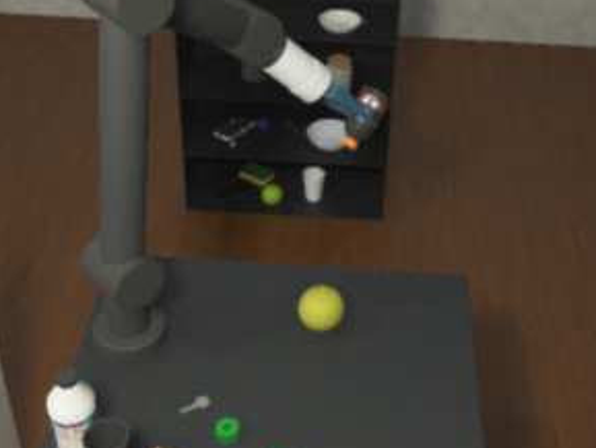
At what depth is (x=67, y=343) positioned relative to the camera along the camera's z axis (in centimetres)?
275.2

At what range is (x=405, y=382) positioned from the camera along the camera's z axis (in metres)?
1.569

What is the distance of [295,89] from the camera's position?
1690 mm

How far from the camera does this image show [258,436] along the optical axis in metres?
1.483

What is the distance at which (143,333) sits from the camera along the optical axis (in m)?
1.606

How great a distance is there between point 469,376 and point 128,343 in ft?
1.882

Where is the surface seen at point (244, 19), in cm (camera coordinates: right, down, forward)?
(-8.9, -33.9, 153.4)

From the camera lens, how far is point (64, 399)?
53.84 inches

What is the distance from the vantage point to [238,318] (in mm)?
1684

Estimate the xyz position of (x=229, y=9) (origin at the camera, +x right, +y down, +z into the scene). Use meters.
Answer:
(-0.110, -0.347, 1.494)

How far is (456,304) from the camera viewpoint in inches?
67.59

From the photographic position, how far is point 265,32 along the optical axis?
157.7 cm

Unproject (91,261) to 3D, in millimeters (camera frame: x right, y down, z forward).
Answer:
(-331, 58, 1530)
